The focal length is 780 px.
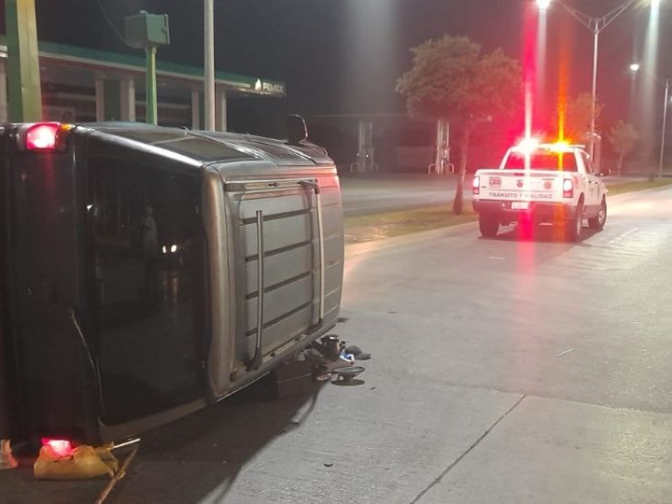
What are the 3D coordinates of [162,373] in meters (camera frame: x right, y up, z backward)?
(-0.94, -0.66, -4.30)

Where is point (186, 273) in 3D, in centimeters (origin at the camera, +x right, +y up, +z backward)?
(-80, -12, -423)

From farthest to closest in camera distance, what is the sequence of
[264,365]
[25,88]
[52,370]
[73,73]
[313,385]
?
[73,73] → [25,88] → [313,385] → [264,365] → [52,370]

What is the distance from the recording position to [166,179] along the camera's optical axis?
165 inches

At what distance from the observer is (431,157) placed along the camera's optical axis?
74179mm

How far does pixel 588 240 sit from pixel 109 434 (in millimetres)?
14001

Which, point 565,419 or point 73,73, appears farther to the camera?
point 73,73

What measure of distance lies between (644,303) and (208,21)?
793 cm

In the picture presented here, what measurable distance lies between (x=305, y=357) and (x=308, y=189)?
1766mm

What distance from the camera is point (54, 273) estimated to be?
4.06m

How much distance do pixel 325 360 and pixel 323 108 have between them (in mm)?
65515

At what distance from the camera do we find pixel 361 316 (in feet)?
28.7

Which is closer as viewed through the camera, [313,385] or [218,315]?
[218,315]

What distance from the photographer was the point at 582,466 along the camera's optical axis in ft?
15.2

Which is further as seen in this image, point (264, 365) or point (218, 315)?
point (264, 365)

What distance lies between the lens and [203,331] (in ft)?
14.0

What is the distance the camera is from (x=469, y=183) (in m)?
45.5

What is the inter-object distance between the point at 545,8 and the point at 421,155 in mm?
51628

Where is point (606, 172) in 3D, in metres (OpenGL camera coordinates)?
(6.54, 1.93, -18.83)

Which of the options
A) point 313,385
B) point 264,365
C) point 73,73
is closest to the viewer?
point 264,365

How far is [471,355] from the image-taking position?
717 centimetres

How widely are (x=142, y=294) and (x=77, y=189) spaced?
639 mm

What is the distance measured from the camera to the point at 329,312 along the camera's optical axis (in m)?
6.30
